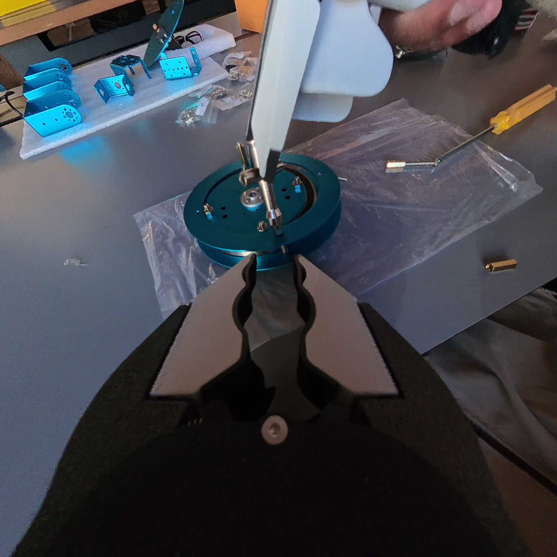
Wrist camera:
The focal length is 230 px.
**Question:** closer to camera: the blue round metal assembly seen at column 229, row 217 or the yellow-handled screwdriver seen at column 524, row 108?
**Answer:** blue round metal assembly

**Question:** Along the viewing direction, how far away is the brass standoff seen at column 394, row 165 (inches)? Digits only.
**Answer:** 8.2

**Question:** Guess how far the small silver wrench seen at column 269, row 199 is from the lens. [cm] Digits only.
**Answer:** 12.8

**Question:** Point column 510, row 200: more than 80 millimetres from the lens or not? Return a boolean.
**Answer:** true

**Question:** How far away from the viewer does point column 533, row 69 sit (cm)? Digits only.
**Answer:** 25.8

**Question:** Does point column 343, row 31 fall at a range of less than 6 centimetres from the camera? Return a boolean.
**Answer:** false

